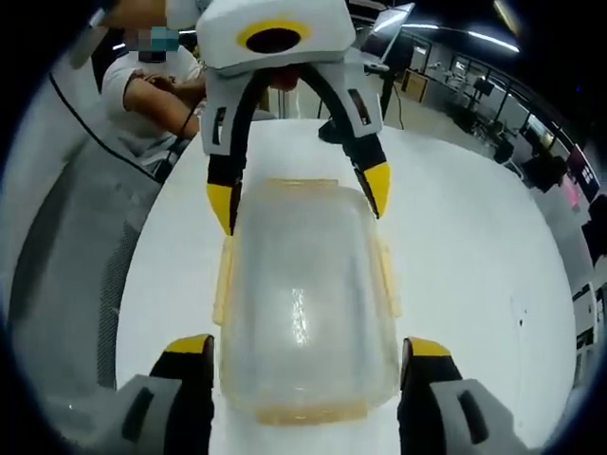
[request] camera to pixel (371, 282) distance pls
[reply] approx. 167 mm
[request] Say the depth of pixel (423, 245).
[reply] approx. 232 mm
[request] Pixel (137, 225) and pixel (168, 294): which one is nearer to the camera?
[reply] pixel (168, 294)
[request] Report the point-to-point distance between pixel (423, 245) and pixel (371, 282).
[reply] approx. 123 mm
[request] Estimate the distance between the camera and pixel (428, 163).
[reply] approx. 342 mm
